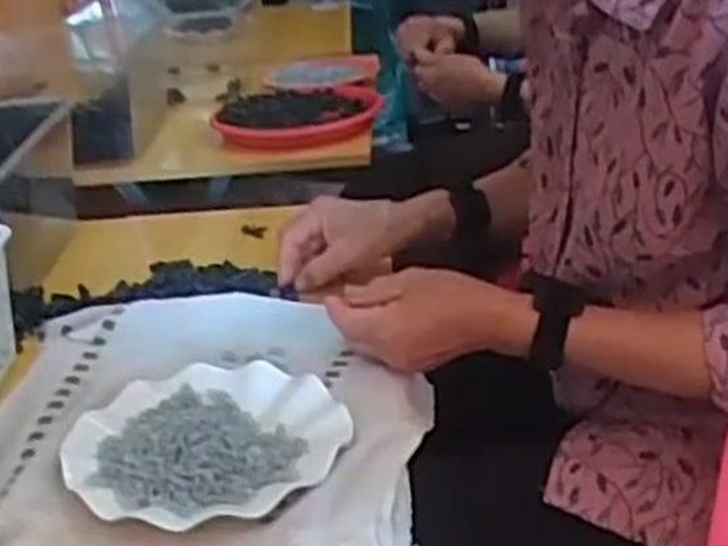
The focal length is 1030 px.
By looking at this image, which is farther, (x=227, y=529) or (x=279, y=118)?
(x=279, y=118)

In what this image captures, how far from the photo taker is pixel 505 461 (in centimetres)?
79.2

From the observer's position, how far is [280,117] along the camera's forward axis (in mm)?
1368

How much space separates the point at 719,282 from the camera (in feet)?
2.447

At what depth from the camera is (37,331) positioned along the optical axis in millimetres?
892

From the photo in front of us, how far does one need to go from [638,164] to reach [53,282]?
0.774 metres

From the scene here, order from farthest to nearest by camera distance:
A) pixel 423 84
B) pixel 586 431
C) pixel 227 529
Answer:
pixel 423 84
pixel 586 431
pixel 227 529

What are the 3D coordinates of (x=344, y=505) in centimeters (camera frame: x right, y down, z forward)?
(-1.2, 14.3, 63.2)

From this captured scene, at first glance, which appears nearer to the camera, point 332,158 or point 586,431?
point 586,431

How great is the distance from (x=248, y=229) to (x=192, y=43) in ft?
3.114

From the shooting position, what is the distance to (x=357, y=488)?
0.645m

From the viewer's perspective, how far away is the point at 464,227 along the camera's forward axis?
93.9cm

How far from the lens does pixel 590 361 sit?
73.6 cm

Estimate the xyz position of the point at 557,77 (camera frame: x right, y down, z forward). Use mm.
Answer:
(160, -162, 858)

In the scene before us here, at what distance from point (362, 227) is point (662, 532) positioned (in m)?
0.358

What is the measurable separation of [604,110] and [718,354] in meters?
0.186

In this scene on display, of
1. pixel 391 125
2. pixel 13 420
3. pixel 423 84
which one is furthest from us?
pixel 391 125

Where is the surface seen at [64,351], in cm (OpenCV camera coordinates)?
(-23.6, 6.2, 80.8)

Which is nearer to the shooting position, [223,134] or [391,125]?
[223,134]

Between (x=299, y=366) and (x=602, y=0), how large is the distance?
34.9 centimetres

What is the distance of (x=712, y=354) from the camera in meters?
0.679

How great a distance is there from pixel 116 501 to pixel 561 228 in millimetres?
405

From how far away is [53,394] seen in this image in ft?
2.512
